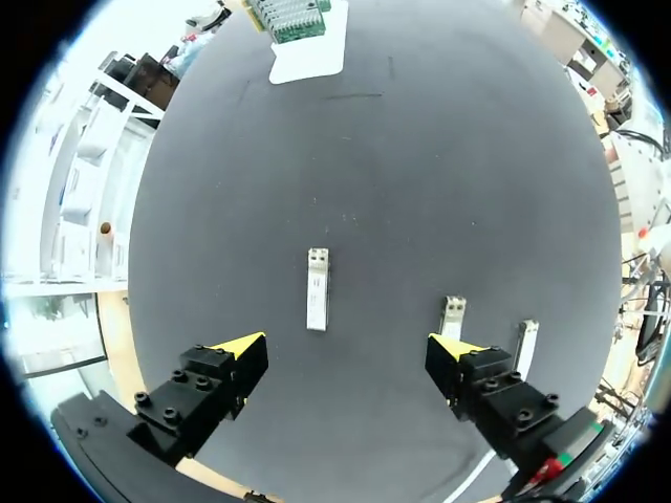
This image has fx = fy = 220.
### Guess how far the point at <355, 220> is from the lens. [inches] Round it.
6in

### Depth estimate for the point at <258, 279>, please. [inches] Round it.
6in

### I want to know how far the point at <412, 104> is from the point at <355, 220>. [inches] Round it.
5in

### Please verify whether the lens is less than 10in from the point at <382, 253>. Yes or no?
yes

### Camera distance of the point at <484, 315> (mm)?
138mm

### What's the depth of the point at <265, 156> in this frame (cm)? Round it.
17cm

